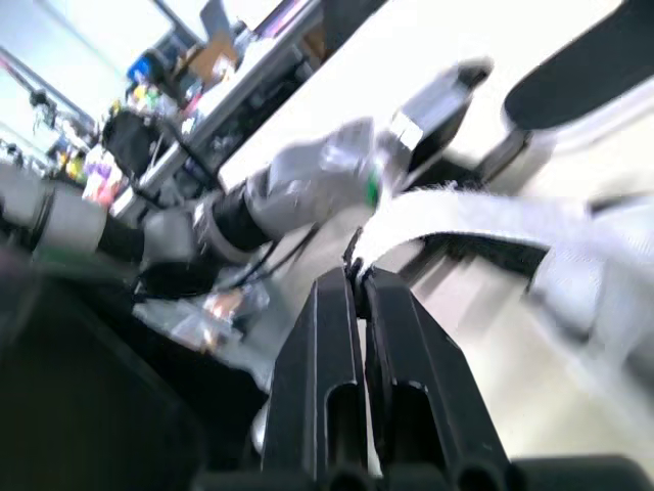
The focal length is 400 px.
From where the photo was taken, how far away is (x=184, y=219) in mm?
356

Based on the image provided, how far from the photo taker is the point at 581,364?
18.5 cm

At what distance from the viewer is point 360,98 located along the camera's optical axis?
52.0 cm

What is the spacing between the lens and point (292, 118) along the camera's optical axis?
0.642 meters

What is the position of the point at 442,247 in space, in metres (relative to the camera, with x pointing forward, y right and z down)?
(0.259, 0.073, 0.000)

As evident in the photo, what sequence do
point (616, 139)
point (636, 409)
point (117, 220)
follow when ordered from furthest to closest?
point (117, 220) → point (616, 139) → point (636, 409)

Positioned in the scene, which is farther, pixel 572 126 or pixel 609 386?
pixel 572 126

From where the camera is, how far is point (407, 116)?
0.630ft

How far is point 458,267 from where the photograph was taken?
25.2 cm

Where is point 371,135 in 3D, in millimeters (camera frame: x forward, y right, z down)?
(280, 29, -78)

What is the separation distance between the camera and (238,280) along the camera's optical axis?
15.51 inches

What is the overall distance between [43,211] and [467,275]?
30.0 cm

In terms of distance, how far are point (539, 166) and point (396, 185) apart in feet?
0.354

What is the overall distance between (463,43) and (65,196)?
0.418 meters

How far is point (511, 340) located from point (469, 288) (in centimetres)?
4.0

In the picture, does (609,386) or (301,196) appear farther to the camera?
(301,196)

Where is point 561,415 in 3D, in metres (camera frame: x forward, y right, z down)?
(0.179, 0.105, 0.076)

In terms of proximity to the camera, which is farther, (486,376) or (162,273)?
(162,273)

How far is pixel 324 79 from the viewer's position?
66.1cm

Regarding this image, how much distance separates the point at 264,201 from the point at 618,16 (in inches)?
11.24

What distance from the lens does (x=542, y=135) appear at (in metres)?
0.259

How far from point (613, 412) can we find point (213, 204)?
306mm

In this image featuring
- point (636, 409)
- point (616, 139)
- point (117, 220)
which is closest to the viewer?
point (636, 409)
